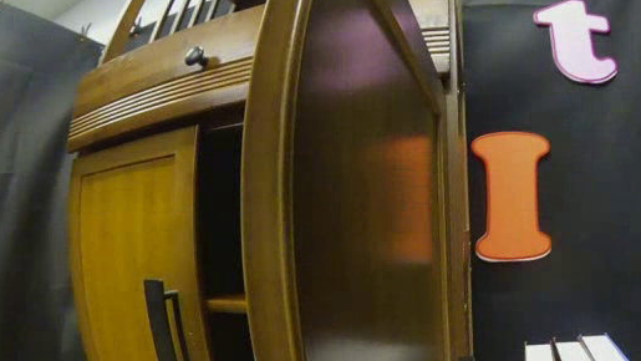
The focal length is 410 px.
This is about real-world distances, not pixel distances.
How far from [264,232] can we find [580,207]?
2.736 feet

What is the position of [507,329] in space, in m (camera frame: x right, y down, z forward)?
(0.393, 0.364, 0.734)

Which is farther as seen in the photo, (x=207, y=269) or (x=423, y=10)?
(x=207, y=269)

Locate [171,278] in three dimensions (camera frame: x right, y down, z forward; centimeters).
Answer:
(-19.0, 12.1, 45.5)

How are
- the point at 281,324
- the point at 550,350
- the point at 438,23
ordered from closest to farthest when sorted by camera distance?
the point at 281,324, the point at 438,23, the point at 550,350

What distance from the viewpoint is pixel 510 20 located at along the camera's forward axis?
0.86 m

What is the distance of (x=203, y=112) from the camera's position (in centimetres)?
45.4

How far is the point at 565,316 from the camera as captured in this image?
69.4cm

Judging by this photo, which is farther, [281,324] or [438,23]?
[438,23]

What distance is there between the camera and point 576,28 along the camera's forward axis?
0.80m

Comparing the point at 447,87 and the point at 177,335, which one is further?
the point at 177,335

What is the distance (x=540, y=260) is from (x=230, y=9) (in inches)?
43.40

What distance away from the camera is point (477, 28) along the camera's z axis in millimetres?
882

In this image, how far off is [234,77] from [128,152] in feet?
0.65

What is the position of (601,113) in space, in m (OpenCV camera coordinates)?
(0.620, -0.207, 0.743)

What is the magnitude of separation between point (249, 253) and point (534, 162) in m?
0.81

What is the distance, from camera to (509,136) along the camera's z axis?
31.43 inches

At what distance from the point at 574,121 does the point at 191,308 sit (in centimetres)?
85.3

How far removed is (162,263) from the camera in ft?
1.52

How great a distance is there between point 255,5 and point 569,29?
2.770 feet

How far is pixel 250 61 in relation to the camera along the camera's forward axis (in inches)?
17.27

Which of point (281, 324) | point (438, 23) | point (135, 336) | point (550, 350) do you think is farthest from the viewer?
point (135, 336)

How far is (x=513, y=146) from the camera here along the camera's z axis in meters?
0.79
